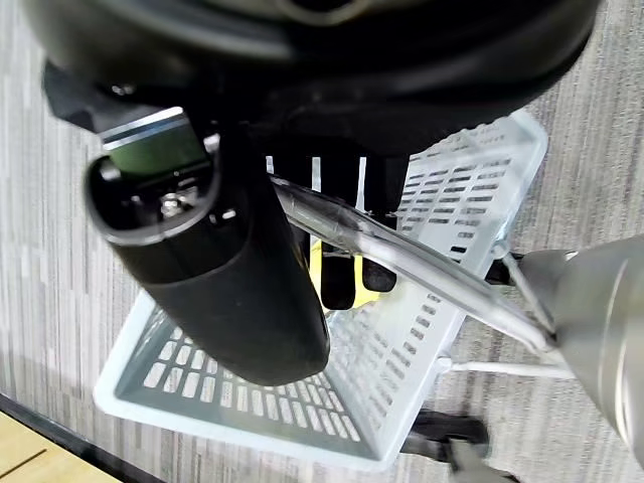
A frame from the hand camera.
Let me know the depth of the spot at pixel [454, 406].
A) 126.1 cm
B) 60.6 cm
B)
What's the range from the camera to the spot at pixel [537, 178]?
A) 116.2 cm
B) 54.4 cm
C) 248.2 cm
B)
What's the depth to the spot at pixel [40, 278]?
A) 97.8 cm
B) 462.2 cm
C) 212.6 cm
A)
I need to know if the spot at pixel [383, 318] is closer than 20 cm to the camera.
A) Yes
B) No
B)
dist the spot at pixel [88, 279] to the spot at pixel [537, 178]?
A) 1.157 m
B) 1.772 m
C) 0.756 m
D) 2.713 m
A)
